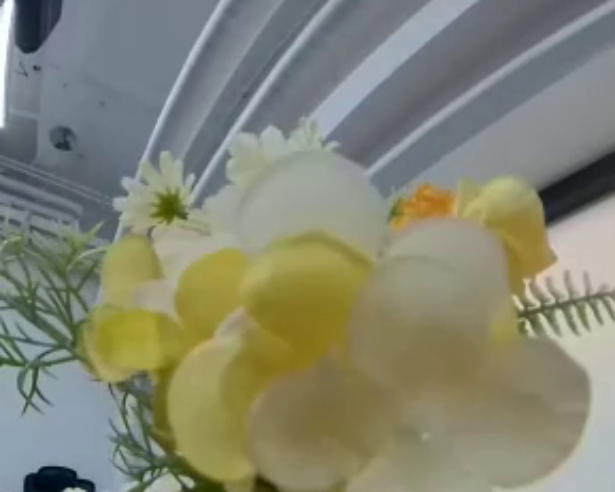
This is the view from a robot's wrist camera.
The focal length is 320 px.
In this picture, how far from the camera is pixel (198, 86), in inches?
The camera is 31.5 in from pixel (198, 86).

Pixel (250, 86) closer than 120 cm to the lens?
Yes.

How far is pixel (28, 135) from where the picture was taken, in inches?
80.2 in or so.

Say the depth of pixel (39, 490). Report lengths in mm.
About 1234 mm.

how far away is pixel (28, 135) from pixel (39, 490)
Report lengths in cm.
Straight line: 260.2 cm.

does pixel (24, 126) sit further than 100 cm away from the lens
Yes.

